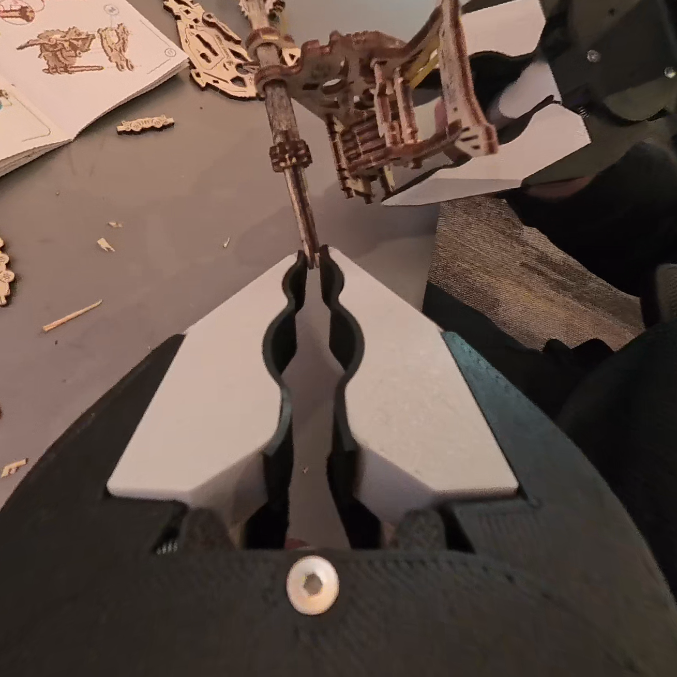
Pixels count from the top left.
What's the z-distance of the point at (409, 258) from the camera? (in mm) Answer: 288 millimetres.
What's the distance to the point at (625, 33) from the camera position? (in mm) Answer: 187 millimetres.
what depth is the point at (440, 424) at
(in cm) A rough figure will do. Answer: 8 centimetres.
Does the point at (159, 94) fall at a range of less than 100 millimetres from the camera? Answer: No.
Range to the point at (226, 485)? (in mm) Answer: 67 millimetres.
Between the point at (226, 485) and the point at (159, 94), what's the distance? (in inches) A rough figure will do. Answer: 10 inches.
